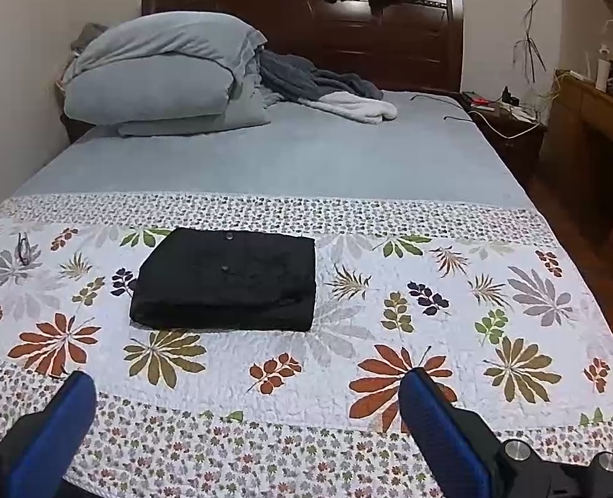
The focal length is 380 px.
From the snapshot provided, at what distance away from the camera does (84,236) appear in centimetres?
84.3

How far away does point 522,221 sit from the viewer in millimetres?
920

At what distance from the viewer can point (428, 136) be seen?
1.392 meters

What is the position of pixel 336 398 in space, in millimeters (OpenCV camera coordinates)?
(49, 220, 528)

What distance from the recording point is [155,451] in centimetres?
43.9

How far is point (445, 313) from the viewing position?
662mm

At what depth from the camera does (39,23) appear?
4.807 ft

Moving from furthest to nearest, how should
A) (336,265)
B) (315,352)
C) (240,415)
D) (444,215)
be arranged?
(444,215) → (336,265) → (315,352) → (240,415)

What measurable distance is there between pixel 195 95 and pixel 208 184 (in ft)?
1.358

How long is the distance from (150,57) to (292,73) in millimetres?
640

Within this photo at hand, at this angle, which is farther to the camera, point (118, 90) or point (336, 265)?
point (118, 90)

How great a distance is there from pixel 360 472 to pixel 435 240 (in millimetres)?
558

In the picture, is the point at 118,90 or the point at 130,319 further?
the point at 118,90

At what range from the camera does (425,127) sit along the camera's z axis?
146.3 cm

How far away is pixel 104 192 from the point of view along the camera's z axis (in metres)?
1.018

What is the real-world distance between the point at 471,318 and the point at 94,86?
1457 millimetres

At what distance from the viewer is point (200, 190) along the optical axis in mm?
1035

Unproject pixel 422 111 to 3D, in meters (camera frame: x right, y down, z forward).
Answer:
(0.560, -0.639, 1.638)

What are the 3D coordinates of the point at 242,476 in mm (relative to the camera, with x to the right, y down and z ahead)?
(-73, 298, 425)

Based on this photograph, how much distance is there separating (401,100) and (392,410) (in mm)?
1605

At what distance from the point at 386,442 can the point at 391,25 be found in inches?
79.21

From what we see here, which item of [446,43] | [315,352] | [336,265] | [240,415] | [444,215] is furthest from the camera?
[446,43]

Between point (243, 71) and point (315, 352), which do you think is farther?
point (243, 71)
